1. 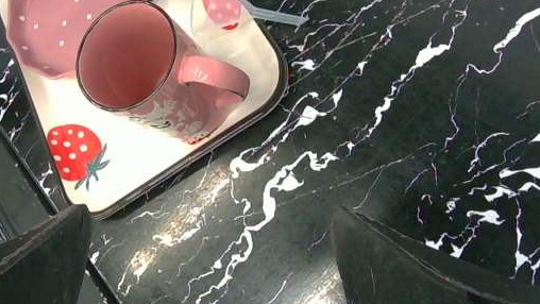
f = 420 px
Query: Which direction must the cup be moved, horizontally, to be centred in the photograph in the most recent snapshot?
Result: right
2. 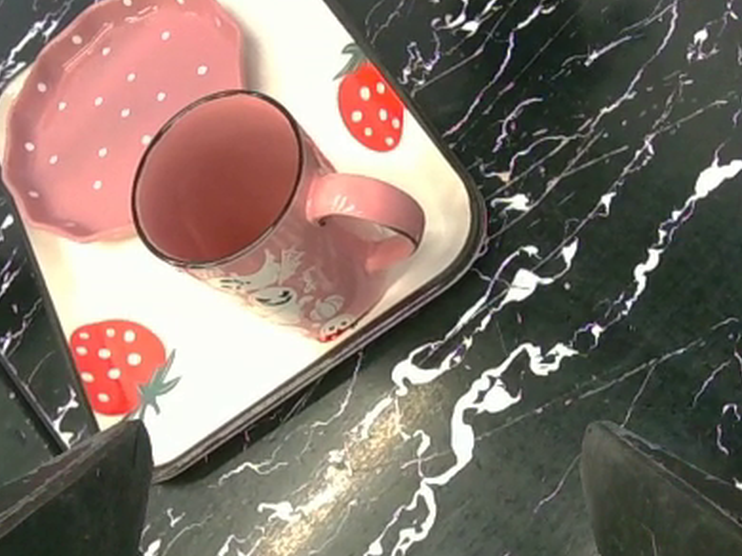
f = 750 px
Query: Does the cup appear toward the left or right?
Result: left
